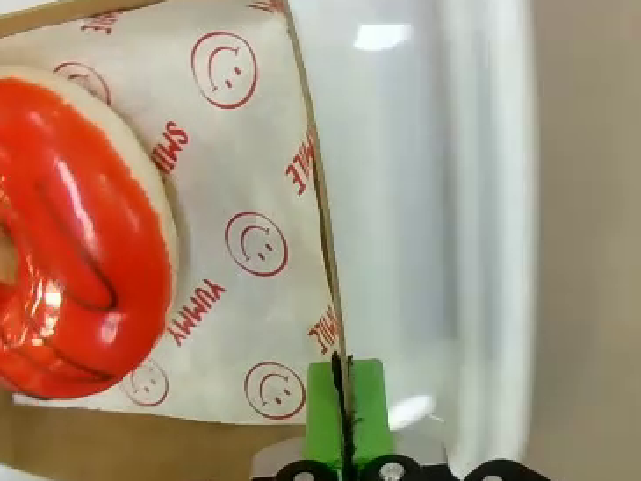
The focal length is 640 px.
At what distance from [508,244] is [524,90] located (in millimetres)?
40

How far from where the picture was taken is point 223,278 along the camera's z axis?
170 millimetres

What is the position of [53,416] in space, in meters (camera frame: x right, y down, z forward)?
(-0.092, 0.062, 0.202)

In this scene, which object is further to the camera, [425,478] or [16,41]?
[16,41]

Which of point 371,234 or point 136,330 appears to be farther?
point 371,234

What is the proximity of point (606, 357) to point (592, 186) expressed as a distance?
63 millimetres

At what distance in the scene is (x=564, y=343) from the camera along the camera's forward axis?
0.203 m

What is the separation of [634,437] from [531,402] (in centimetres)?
5.3

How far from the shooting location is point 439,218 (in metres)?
0.176

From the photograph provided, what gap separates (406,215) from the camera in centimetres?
18.0

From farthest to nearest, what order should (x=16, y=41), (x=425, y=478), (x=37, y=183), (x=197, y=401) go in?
(x=197, y=401), (x=16, y=41), (x=37, y=183), (x=425, y=478)

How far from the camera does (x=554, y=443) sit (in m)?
0.219

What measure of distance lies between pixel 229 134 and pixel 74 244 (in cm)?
4.6

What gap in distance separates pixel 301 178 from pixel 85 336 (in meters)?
0.066

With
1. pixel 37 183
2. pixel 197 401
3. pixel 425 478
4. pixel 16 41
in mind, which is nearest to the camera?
pixel 425 478

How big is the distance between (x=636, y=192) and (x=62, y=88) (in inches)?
6.62

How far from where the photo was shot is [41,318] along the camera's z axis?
14.6cm

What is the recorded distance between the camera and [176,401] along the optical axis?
0.190m

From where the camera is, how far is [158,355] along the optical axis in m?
0.185

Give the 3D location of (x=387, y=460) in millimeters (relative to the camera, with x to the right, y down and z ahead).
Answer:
(12, 40, 110)

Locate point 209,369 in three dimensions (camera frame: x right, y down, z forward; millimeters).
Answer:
(-32, 38, 183)

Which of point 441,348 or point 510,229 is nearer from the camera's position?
point 510,229

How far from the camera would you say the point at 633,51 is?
0.551 ft
